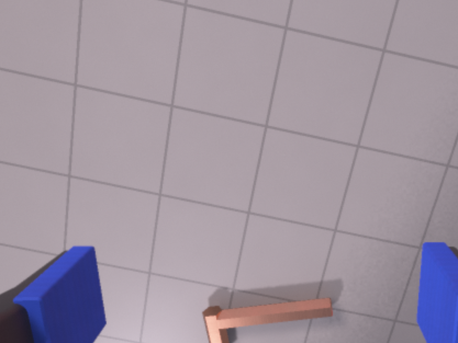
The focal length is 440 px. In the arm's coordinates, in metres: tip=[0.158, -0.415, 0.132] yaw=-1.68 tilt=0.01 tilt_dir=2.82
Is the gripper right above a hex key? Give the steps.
Hex key: at (257, 316)
Where the gripper would land: (271, 200)
Error right in the image ≈ -0.007 m
Error up in the image ≈ -0.052 m
Image right, in the arm's axes = (cos(yaw), sin(yaw)) = (cos(-1.68), sin(-1.68)) = (-0.109, -0.994)
Image up, in the arm's axes = (-sin(yaw), cos(yaw)) = (0.994, -0.109)
Move = error right * image right + error up * image up = -0.007 * (-0.109, -0.994) + (-0.052) * (0.994, -0.109) = (-0.051, 0.013) m
New position = tip + move = (0.158, -0.415) + (-0.051, 0.013) = (0.107, -0.402) m
Length of the move = sqrt((-0.051)^2 + 0.013^2) = 0.053 m
Lined up (within 0.02 m)? 0.053 >= 0.02, so no
